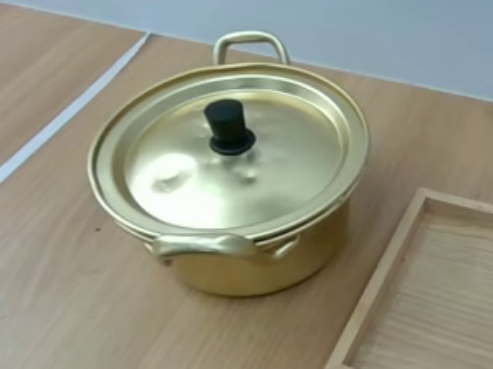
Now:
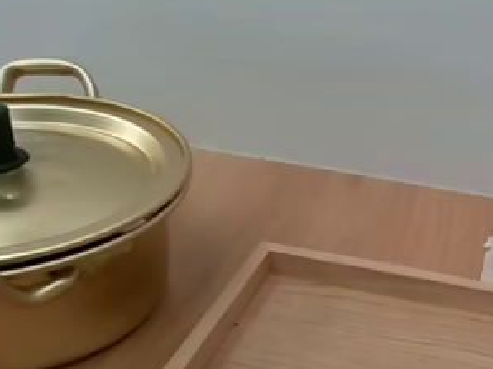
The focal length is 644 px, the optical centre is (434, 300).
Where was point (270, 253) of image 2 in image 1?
[426, 199]
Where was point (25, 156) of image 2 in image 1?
[253, 137]
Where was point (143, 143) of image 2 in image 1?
[330, 112]
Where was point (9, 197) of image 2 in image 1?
[249, 176]
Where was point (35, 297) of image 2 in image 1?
[275, 256]
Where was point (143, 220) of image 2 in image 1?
[341, 197]
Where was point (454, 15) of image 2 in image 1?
out of view
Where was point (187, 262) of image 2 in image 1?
[360, 197]
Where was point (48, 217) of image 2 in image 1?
[278, 194]
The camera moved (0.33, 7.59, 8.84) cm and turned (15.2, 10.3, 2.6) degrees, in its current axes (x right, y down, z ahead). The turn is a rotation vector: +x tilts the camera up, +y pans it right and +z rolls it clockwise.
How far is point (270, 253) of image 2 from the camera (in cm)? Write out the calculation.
Same point in image 1: (426, 199)
Lens distortion: small
With the camera's turn undone = (426, 199) rotated by (-15.2, -10.3, -2.6) degrees = (308, 374)
Disparity in y = 374 − 253 = 121 px
Pixels from centre = 374 − 300 = 74 px
Depth = (focal length × move down − pixels from centre × move ahead) ÷ disparity = (644 × 7.59 − 74 × 8.84) ÷ 121 = (4887.96 − 654.16) ÷ 121 = 4233.8 ÷ 121 = 35.0 cm
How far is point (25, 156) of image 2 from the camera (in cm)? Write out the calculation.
Same point in image 1: (253, 137)
Lens distortion: too large to triangulate
Estimated depth ≈ 29.2 cm
